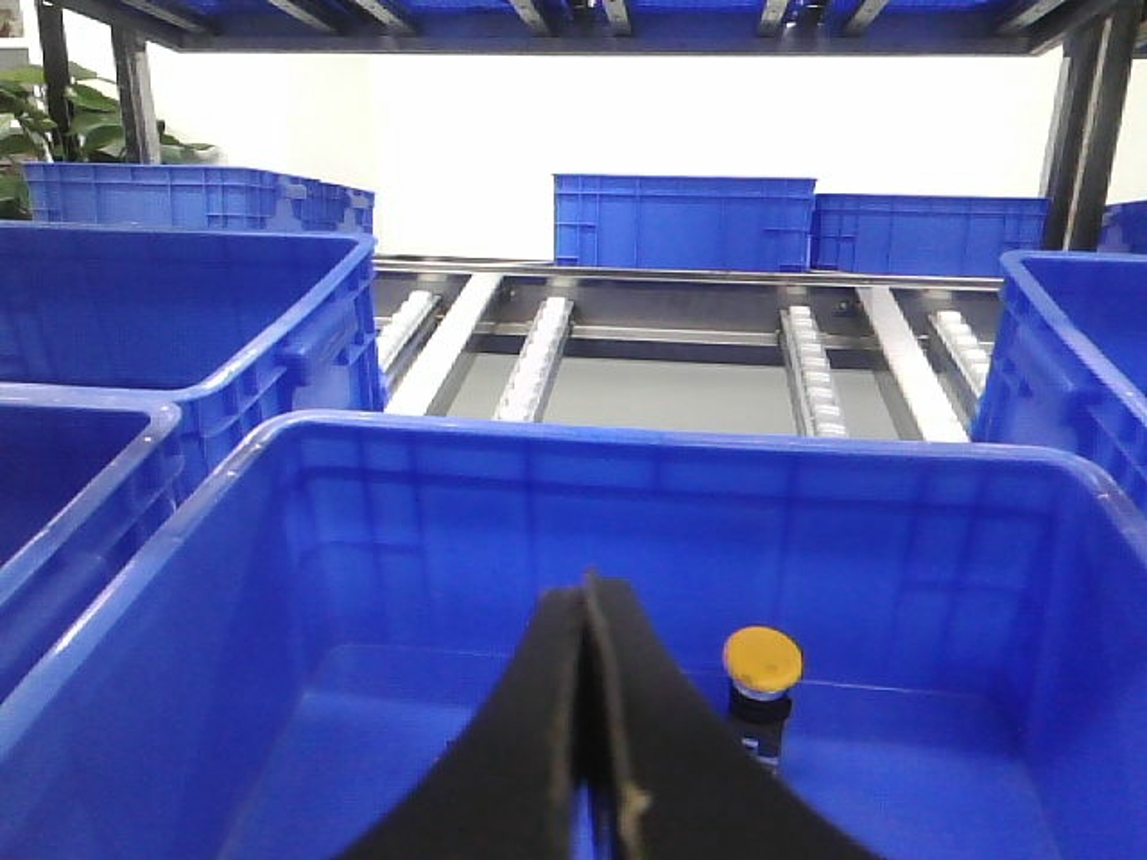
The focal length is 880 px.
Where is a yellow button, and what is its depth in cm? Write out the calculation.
Location: (762, 658)
Edge pixels: (724, 659), (802, 659)
Size in pixels = 802 − 724 = 78 px
Real size ≈ 3.7 cm
Distance = focal length × real size ÷ size in pixels = 880 × 3.7 ÷ 78 = 41.7 cm
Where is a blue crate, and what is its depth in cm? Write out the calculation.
Location: (631, 223)
Edge pixels: (557, 220), (809, 225)
Size in pixels = √((809 − 557)² + (225 − 220)²) = 252 px
Real size ≈ 41.3 cm
Distance = focal length × real size ÷ size in pixels = 880 × 41.3 ÷ 252 = 144.2 cm
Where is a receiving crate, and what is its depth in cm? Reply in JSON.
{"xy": [237, 326], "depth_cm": 82.5}
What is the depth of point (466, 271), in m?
1.147
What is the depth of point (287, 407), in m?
0.611
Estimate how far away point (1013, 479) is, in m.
0.445
